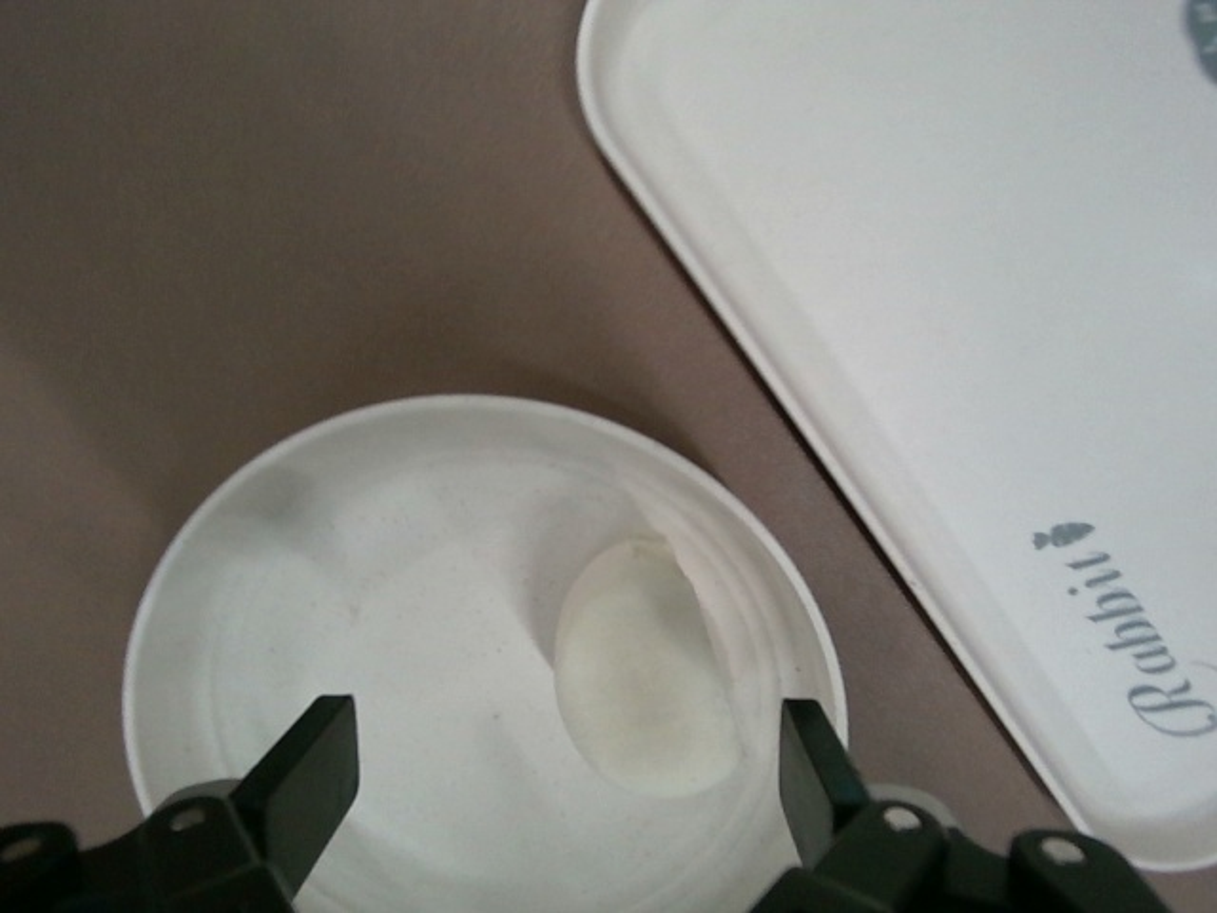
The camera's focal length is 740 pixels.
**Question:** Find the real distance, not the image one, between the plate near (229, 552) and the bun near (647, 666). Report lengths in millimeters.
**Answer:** ~118mm

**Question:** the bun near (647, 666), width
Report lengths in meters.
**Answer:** ~0.041m

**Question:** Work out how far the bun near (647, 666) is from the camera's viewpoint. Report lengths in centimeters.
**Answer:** ~18.0cm

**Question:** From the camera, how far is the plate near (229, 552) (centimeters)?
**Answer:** ~20.0cm

